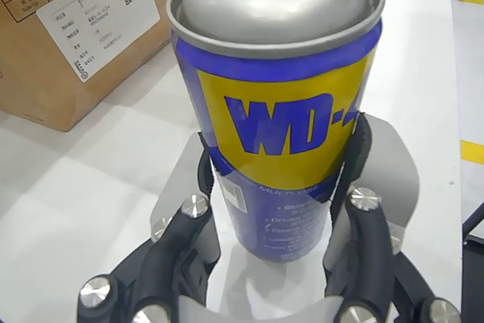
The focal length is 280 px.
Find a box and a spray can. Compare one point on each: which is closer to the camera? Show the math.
Box: at (29, 19), depth ≈ 20.9 cm
Spray can: at (275, 23), depth ≈ 6.3 cm
Compare the depths: 6.3 < 20.9
Answer: spray can
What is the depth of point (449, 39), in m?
0.34
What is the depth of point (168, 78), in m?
0.32
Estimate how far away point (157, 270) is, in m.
0.07
